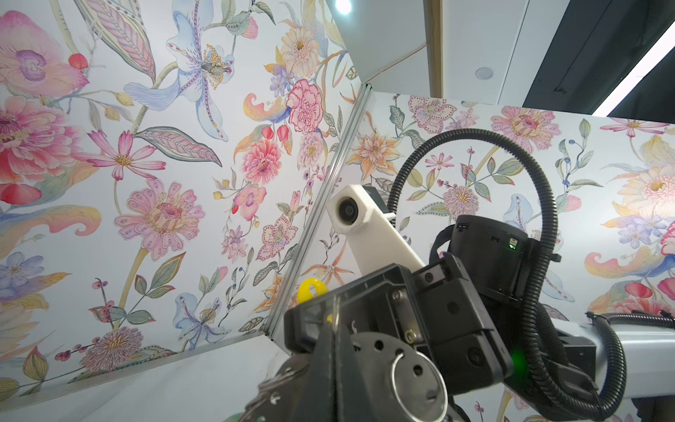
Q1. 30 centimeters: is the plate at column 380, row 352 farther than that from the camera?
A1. No

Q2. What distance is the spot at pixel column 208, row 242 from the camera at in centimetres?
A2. 56.8 centimeters

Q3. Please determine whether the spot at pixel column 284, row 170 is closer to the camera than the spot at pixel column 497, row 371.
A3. No

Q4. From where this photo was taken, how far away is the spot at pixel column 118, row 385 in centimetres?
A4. 42.5 centimeters

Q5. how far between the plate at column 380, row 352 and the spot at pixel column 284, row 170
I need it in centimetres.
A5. 65.3 centimeters

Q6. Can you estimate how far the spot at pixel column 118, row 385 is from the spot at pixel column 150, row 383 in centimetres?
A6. 4.9 centimeters

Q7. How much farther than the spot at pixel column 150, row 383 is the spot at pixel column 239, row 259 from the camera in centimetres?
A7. 21.3 centimeters

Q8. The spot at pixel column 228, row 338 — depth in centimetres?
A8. 71.4 centimeters

